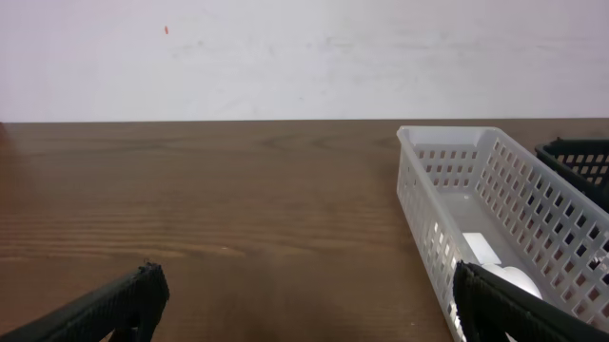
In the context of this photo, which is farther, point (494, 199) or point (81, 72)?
point (81, 72)

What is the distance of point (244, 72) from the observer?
1.845 feet

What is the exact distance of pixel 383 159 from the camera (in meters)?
0.493

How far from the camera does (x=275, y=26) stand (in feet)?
1.715

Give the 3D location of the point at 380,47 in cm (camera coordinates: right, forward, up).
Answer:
(13.0, 54.7, 22.2)

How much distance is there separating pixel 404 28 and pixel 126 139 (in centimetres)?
52.1

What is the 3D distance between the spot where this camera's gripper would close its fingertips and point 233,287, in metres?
0.215

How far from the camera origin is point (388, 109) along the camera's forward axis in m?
0.614

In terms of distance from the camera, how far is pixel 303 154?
1.641 feet

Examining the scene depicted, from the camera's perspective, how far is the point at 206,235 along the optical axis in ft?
1.125

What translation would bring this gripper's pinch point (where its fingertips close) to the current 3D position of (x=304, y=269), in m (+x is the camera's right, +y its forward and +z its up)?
(-0.001, 0.211, -0.063)

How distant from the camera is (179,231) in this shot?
347 millimetres

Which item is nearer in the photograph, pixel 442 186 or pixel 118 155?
pixel 442 186

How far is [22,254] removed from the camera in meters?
0.314

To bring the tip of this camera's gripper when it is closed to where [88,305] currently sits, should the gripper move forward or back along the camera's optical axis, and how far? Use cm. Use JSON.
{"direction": "back", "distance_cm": 3.0}

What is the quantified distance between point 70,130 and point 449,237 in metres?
0.646

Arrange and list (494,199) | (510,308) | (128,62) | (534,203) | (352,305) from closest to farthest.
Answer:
1. (510,308)
2. (352,305)
3. (534,203)
4. (494,199)
5. (128,62)

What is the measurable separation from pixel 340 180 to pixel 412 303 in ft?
0.663

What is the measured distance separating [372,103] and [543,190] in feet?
1.185

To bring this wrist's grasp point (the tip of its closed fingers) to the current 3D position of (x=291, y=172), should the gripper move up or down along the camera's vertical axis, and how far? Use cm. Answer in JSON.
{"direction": "up", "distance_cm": 3.3}

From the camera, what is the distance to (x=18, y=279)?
0.287 m

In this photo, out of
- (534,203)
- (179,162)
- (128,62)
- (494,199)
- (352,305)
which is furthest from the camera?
(128,62)

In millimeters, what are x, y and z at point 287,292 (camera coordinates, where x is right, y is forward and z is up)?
(-17, 283, -111)

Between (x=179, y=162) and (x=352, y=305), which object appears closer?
(x=352, y=305)

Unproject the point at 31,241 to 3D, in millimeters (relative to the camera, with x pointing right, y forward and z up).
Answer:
(-295, 328, -76)

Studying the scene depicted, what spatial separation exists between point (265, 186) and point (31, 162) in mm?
365

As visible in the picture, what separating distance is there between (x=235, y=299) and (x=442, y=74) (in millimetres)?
533
